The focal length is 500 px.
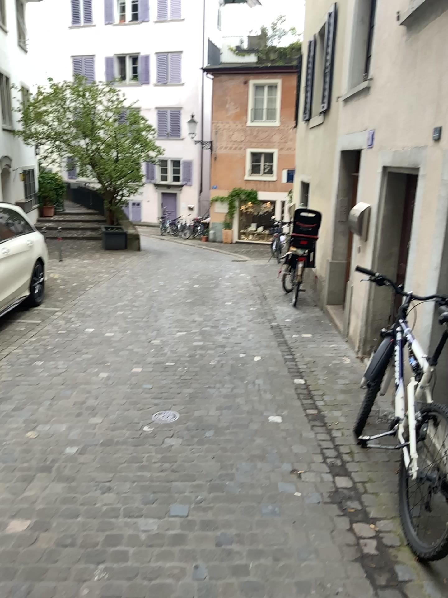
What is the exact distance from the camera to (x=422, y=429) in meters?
2.48

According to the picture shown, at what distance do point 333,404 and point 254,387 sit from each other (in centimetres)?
65

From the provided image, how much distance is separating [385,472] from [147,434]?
1.46m

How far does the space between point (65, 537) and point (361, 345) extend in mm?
3293

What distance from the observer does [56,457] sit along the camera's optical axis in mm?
2910

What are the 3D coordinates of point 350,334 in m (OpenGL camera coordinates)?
(1.27, -0.42, -4.96)

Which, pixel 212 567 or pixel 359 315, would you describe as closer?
pixel 212 567

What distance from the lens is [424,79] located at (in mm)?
3504

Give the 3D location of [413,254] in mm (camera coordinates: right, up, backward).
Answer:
(1547, 307, -4039)

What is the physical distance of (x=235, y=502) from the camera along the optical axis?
98.4 inches

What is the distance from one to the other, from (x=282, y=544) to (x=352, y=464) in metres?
0.83

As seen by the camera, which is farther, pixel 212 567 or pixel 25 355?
pixel 25 355

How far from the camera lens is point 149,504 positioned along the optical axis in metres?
2.47

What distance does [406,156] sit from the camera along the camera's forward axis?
361 cm

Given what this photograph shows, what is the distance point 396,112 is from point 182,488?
3.00 m

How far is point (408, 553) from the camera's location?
7.05 ft

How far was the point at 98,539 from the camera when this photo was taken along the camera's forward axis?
2217mm

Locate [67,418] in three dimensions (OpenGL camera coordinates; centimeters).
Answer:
(-107, -87, -342)

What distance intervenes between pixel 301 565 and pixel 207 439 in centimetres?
118

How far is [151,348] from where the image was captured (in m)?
4.98
